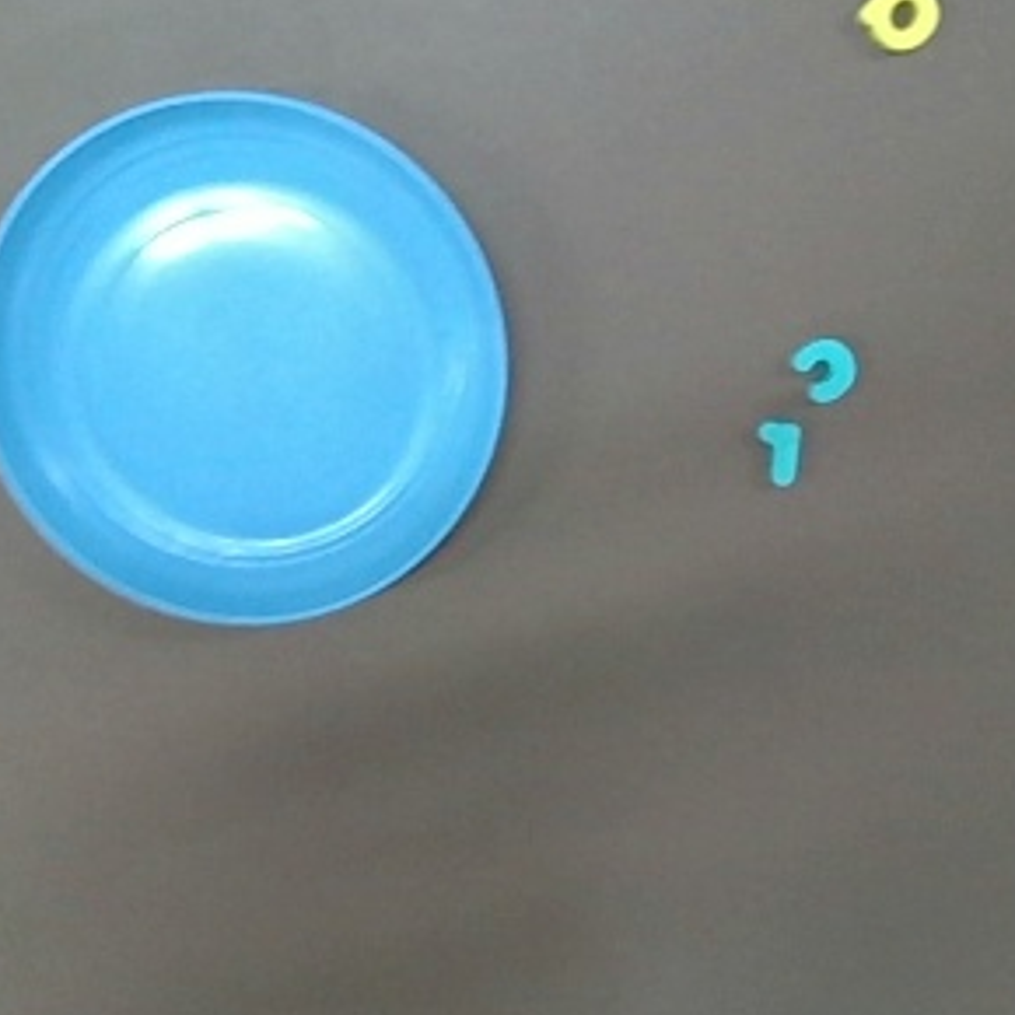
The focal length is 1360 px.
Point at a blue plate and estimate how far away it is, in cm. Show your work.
Position in the image: (239, 348)
Endpoints: (238, 96), (238, 621)
Apparent span = 621 - 96 = 525 px
True span: about 19.6 cm
Depth = focal length * true span / apparent span = 1360 * 19.6 / 525 = 50.8 cm
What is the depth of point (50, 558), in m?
0.541
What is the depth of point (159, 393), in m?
0.523
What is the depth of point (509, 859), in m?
0.585
